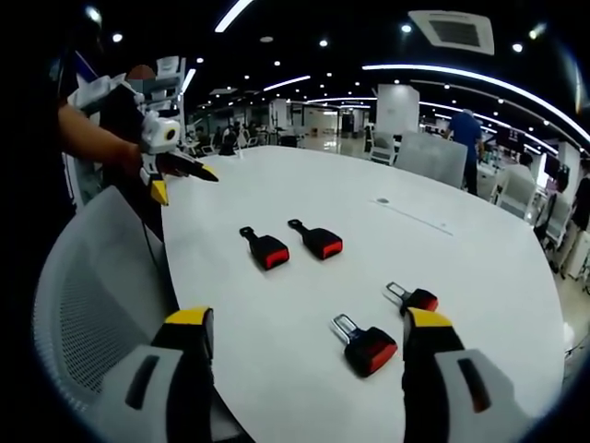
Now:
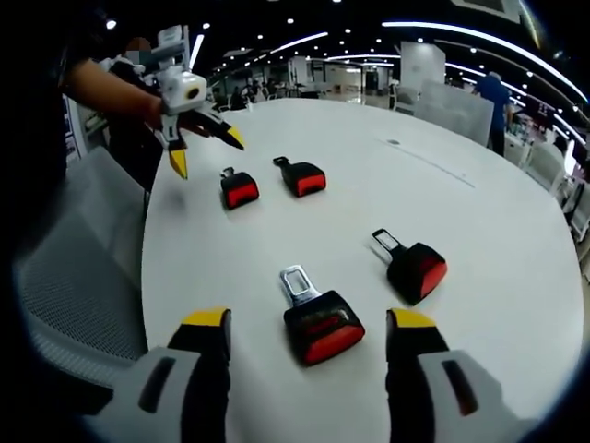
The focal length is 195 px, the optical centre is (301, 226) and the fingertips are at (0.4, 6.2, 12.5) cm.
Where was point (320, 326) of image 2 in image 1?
[372, 350]
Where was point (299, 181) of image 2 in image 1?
[324, 248]
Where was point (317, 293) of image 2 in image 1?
[363, 329]
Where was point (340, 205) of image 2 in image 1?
[356, 265]
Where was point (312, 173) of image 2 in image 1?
[332, 241]
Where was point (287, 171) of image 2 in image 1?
[305, 235]
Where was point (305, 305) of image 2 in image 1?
[358, 338]
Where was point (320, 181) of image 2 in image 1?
[338, 246]
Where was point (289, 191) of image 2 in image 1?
[311, 253]
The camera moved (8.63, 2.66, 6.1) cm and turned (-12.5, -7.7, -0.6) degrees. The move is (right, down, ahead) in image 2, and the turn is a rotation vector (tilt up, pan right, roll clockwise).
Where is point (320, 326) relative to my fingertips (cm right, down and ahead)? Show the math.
In image 1: (372, 350)
Lens distortion: too large to triangulate
Estimated depth ≈ 11.8 cm
Right of the camera ≈ 1.3 cm
Down from the camera ≈ 6.7 cm
From the fingertips = (right, down, depth) - fingertips = (1.3, 6.7, 11.8) - (0.4, 6.2, 12.5) = (0.9, 0.5, -0.7) cm
Between the fingers? yes
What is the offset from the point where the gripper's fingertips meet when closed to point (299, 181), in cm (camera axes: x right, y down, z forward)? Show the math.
In image 1: (324, 248)
Lens distortion: small
Corrected for the turn = (324, 248) rotated by (12.5, 7.7, 0.6) degrees = (351, 206)
Disparity in x = 351 - 299 = 52 px
Pixels from centre = 351 - 301 = 50 px
Depth = (focal length · move right - pixels from centre · move ahead) / disparity = (195 · 8.63 - 50 · 6.1) / 52 = (1682.85 - 305) / 52 = 1377.85 / 52 = 26.5 cm
Right of the camera = (x - centre x) · depth / focal length = (299 - 301) · 26.5 / 195 = -0.3 cm
Down from the camera = (y - centre y) · depth / focal length = (181 - 226) · 26.5 / 195 = -6.1 cm
From the fingertips = (right, down, depth) - fingertips = (-0.3, -6.1, 26.5) - (0.4, 6.2, 12.5) = (-0.7, -12.3, 14.0) cm
Between the fingers? no
